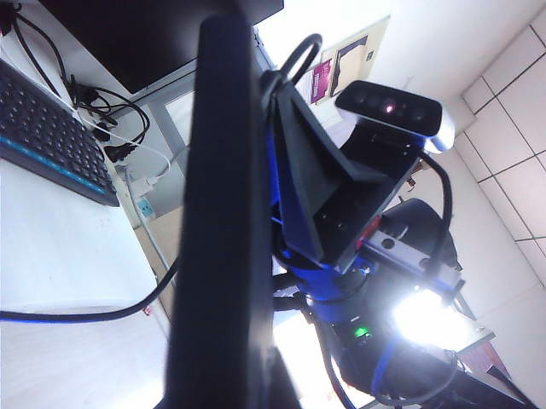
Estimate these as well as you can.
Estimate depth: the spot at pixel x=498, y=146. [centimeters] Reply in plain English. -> The spot at pixel x=498, y=146 has a depth from the camera of 329.4 centimeters.
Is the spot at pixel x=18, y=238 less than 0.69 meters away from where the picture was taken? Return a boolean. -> true
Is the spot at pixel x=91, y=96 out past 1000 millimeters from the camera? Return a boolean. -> false
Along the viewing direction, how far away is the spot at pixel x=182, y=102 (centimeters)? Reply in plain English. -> In camera coordinates, the spot at pixel x=182, y=102 has a depth of 93.0 centimeters.
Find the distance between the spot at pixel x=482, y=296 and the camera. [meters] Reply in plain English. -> The estimated depth of the spot at pixel x=482, y=296 from the camera is 3.633 meters.
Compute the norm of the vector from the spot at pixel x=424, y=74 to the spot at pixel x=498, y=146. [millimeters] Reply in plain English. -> Between the spot at pixel x=424, y=74 and the spot at pixel x=498, y=146, the distance is 1646 millimeters.
